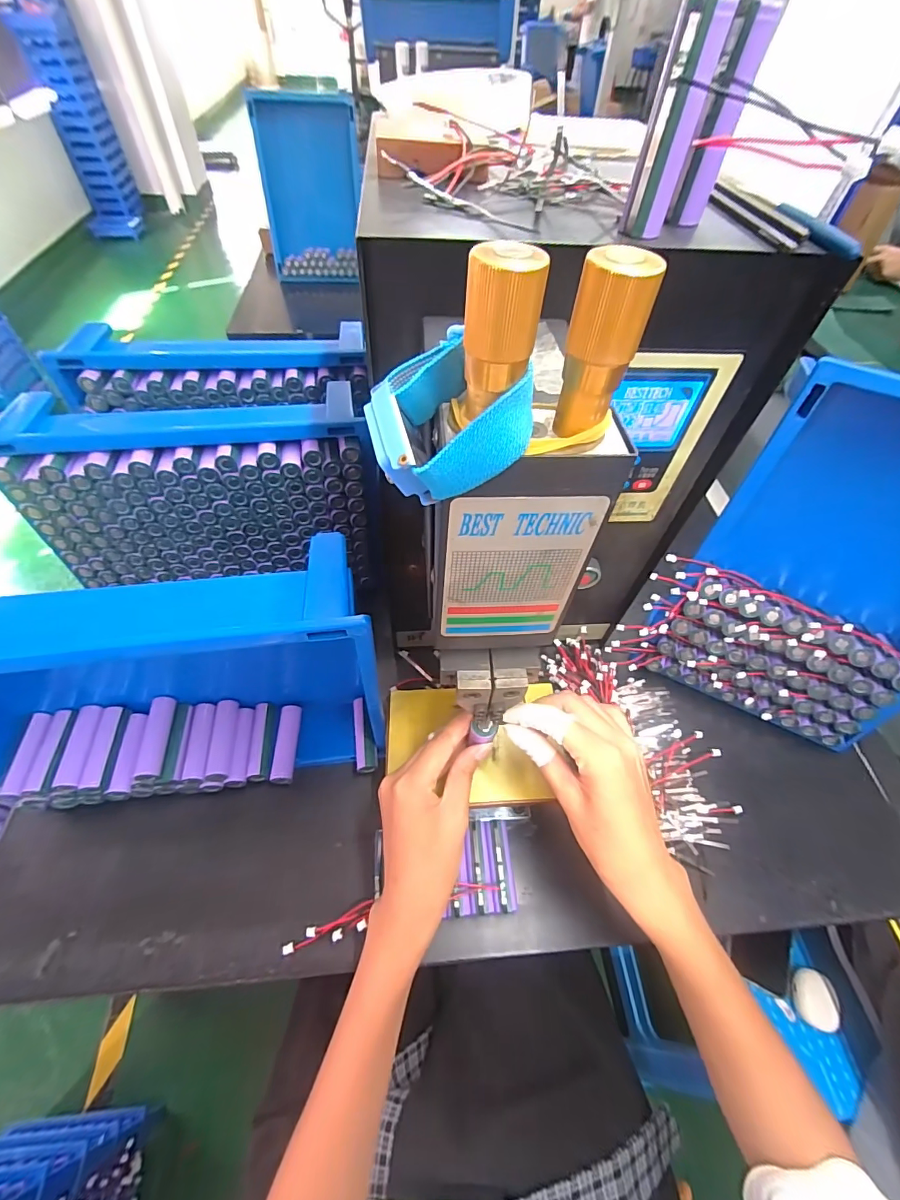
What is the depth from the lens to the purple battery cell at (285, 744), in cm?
40.7
